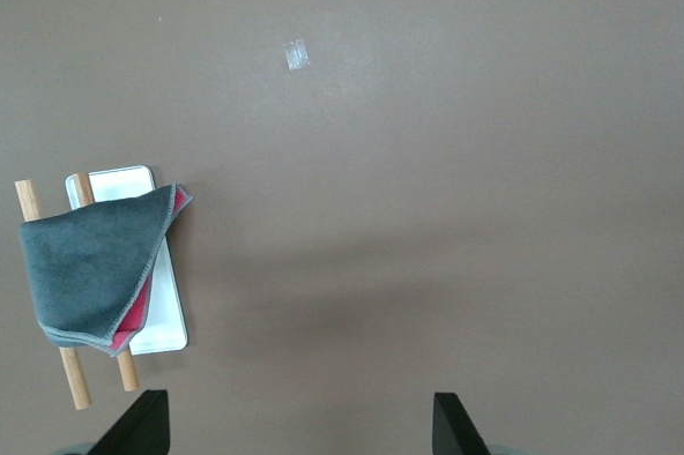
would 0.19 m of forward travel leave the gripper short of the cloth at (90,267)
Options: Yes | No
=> Yes
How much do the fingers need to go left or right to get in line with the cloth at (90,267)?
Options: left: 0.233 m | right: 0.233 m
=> left: 0.233 m
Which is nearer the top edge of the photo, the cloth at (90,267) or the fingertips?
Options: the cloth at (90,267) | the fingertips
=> the cloth at (90,267)
